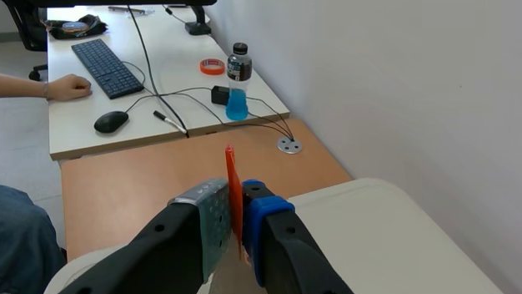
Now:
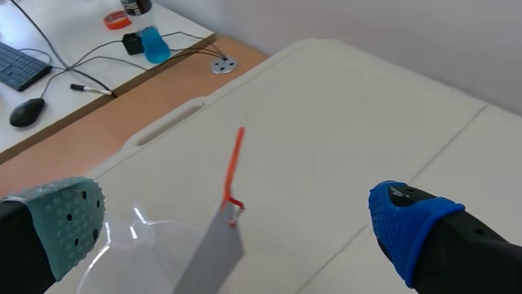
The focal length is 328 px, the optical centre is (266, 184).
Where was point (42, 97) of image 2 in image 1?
[127, 112]
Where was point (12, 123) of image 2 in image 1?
[95, 126]
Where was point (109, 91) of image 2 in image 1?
[185, 130]
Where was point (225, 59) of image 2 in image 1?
[292, 140]
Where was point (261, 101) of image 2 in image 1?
[326, 222]
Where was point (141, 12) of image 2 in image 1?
[240, 79]
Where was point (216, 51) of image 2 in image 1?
[286, 129]
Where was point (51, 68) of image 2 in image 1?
[143, 88]
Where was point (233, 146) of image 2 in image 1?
hidden
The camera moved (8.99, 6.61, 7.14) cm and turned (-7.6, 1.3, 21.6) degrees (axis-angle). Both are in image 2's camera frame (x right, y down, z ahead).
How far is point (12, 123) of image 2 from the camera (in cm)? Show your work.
Same point in image 1: (95, 126)
Lens distortion: too large to triangulate
Estimated depth: about 78.5 cm
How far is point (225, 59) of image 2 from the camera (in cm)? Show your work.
Same point in image 1: (292, 140)
Lens distortion: small
Corrected for the turn = (292, 140) rotated by (7.6, -1.3, -21.6) degrees = (259, 90)
Parallax in x = 259 - 225 = 34 px
Pixels from centre = 259 - 266 = -7 px
Depth = (focal length * move right - pixels from centre * move ahead) / parallax = (328 * 8.99 - (-7) * 7.14) / 34 = (2948.72 - (-49.98)) / 34 = 2998.7 / 34 = 88.2 cm
